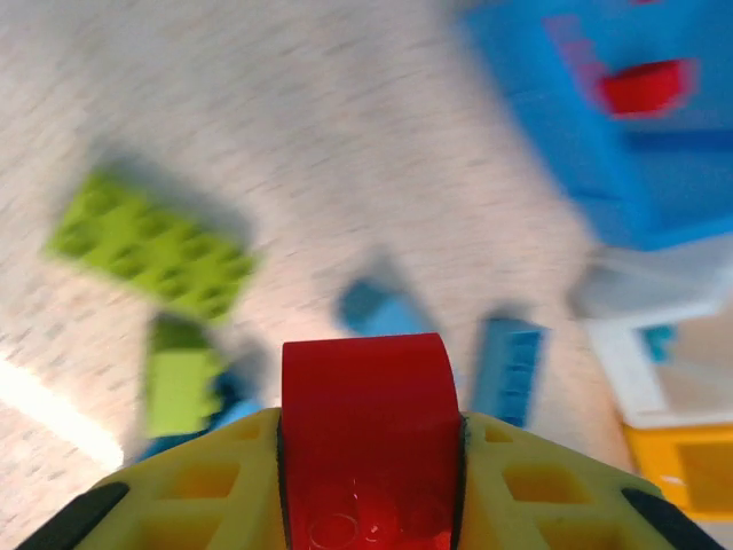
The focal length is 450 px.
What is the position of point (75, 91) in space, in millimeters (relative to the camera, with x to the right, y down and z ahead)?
(-98, -61, 148)

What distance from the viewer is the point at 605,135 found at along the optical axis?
0.637 feet

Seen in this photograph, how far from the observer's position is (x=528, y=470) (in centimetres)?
6.8

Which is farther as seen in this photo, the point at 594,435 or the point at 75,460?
the point at 594,435

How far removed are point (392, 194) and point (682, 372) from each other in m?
0.253

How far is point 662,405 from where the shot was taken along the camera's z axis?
300 millimetres

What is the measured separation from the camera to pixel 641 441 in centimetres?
32.6

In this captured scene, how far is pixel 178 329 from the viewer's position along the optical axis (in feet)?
0.574

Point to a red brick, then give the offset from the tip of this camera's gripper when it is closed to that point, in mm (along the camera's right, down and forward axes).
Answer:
[364, 401], offset (-2, -11, -12)

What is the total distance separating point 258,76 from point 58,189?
3.27 inches

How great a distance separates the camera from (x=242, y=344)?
19.6 centimetres

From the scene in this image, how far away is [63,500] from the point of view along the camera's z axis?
0.572ft

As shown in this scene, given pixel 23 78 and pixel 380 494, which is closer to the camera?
pixel 380 494

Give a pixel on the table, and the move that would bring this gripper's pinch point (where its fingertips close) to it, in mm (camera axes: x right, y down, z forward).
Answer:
(285, 138), offset (-35, -91, 92)

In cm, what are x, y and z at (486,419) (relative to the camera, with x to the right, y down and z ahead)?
(2.3, 2.8, 8.4)

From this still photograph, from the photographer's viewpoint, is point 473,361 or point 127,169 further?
point 473,361

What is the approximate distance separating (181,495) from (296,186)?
0.469 feet

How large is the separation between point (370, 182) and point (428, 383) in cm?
14.1

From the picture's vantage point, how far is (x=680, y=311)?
0.239m
